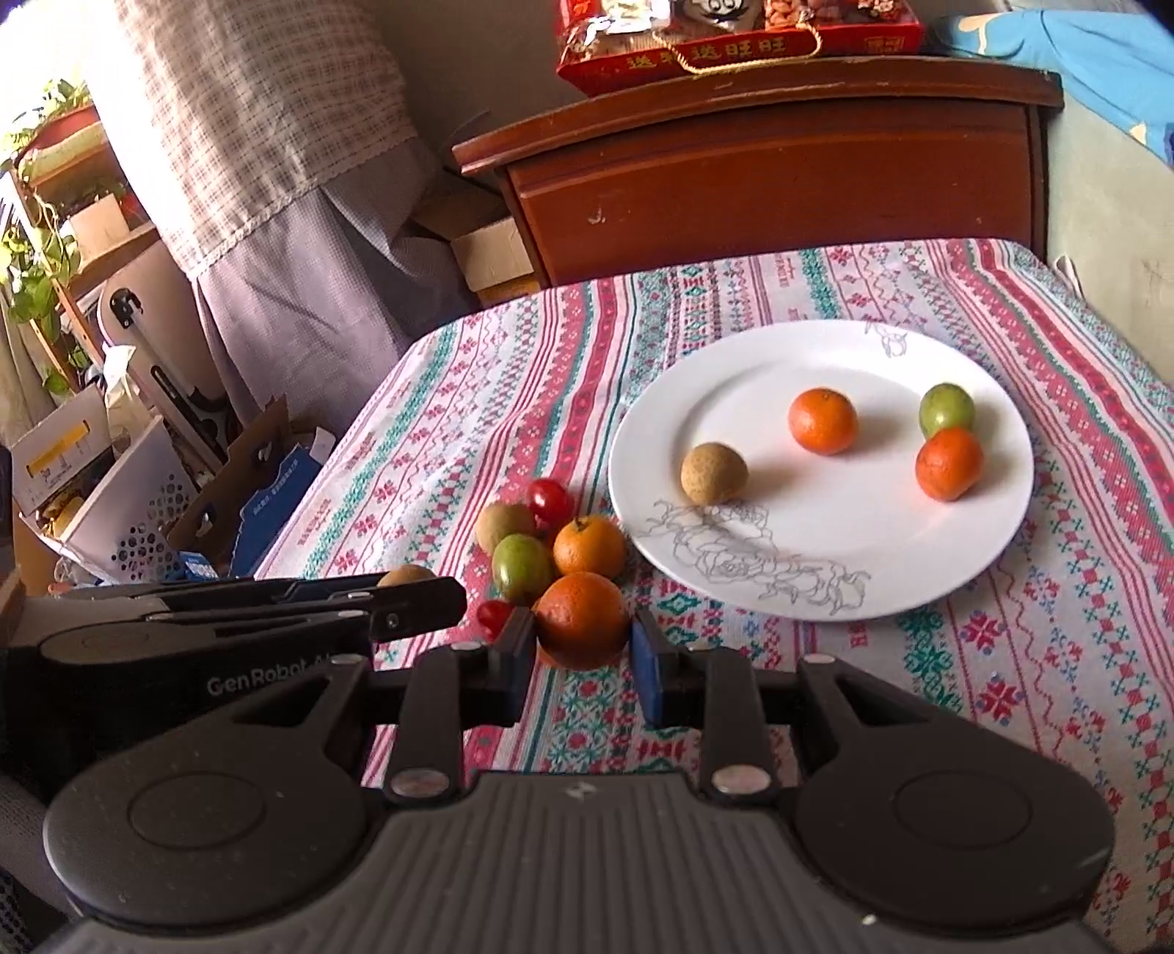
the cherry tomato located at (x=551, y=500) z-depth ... 25.9 cm.
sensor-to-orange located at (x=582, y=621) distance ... 13.9 cm.
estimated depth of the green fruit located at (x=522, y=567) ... 22.4 cm.
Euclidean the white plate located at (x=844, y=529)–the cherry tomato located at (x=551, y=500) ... 13.4 cm.
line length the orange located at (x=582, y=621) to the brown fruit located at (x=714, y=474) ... 10.6 cm.
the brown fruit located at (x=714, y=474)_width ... 2.9 cm.
